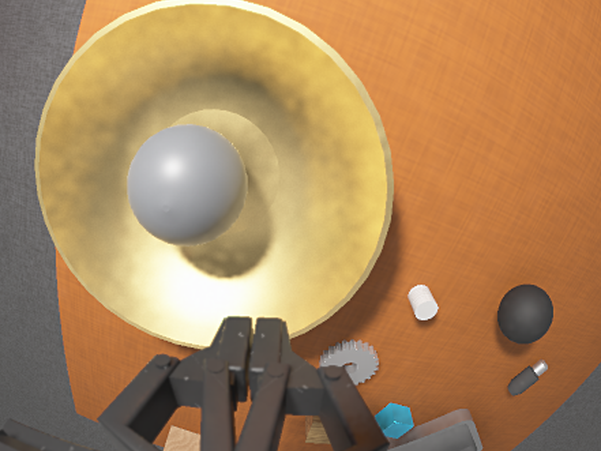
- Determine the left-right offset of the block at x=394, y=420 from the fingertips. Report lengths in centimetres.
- Right: 9.9 cm
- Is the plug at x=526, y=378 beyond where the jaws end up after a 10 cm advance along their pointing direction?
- No
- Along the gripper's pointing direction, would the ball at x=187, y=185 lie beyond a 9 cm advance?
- No
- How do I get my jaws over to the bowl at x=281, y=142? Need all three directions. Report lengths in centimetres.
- Right: 0.6 cm, up: 4.5 cm, forward: 9.0 cm
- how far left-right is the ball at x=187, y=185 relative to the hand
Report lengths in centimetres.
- Left: 2.9 cm
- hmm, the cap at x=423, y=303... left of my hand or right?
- Right
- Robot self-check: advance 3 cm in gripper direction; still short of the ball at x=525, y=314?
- Yes
